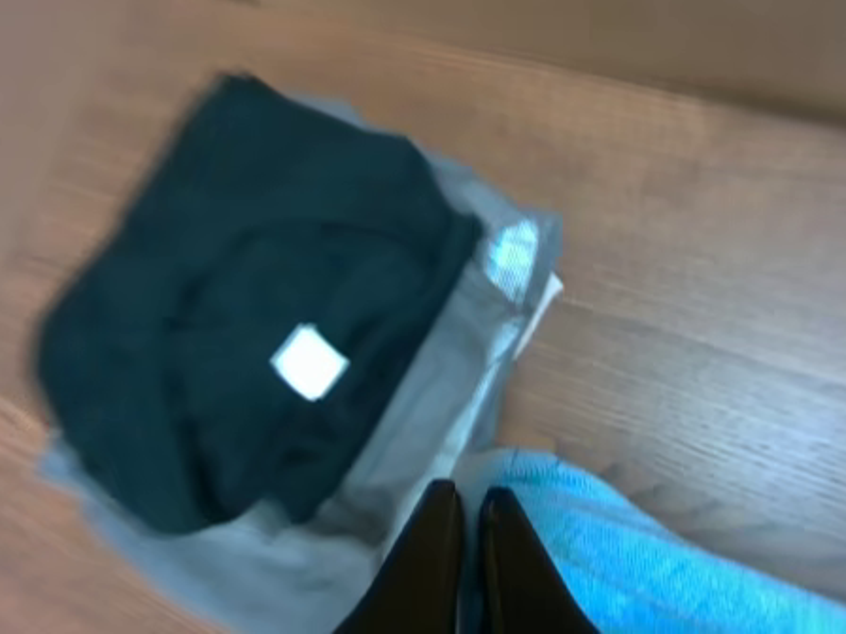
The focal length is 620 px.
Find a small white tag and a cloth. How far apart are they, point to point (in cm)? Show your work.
Small white tag: at (310, 363), depth ≈ 32.6 cm
Cloth: at (293, 229), depth ≈ 30.8 cm
Difference in the image plane ≈ 6.9 cm
Depth difference = 32.6 - 30.8 = 1.8 cm
Distance = √(difference in the image plane² + depth difference²) = √(6.9² + 1.8²) = 7.1 cm
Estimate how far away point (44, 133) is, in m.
0.51
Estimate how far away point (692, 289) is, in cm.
39.6
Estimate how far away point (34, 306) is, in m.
0.49
